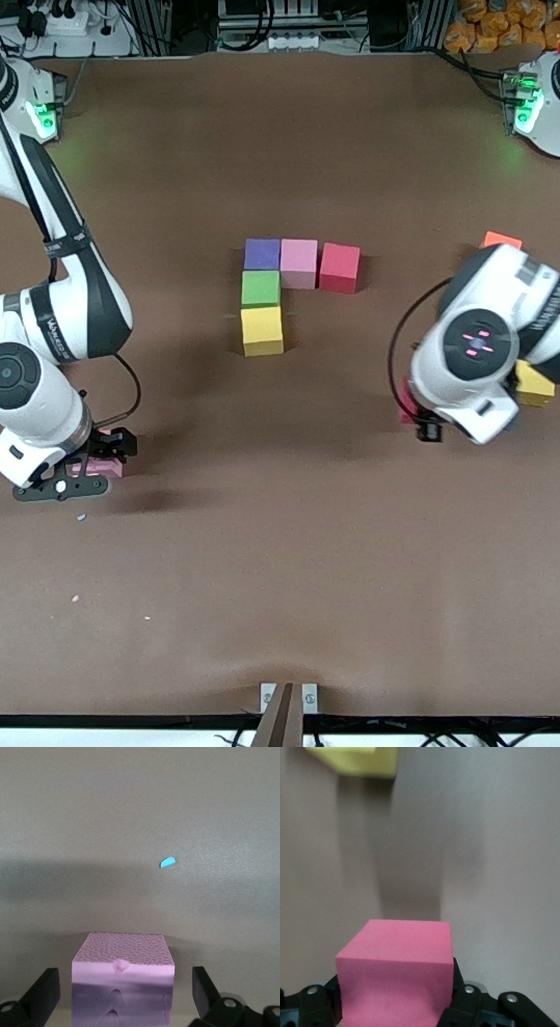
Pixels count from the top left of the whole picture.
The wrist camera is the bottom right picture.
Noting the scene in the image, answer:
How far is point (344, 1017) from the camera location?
12.0 centimetres

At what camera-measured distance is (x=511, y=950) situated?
0.752 ft

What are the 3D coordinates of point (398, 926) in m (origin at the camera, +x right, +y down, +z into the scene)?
(-0.015, 0.027, 0.157)

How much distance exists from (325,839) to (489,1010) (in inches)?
8.93

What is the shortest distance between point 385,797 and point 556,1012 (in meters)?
0.28

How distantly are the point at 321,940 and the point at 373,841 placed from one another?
13.0 cm

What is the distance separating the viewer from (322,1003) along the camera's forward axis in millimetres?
99

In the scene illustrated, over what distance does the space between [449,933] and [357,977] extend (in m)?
0.06

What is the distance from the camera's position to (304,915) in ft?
0.86

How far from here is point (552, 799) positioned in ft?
0.69

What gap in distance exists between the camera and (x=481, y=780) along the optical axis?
217 mm

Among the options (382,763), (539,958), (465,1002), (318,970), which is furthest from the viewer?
(318,970)

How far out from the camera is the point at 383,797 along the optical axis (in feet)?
0.76

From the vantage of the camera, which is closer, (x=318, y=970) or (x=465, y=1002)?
(x=465, y=1002)

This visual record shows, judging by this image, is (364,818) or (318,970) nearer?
(364,818)

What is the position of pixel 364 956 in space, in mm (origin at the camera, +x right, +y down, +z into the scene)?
(-28, 35, 113)

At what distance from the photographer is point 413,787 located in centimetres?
22.7
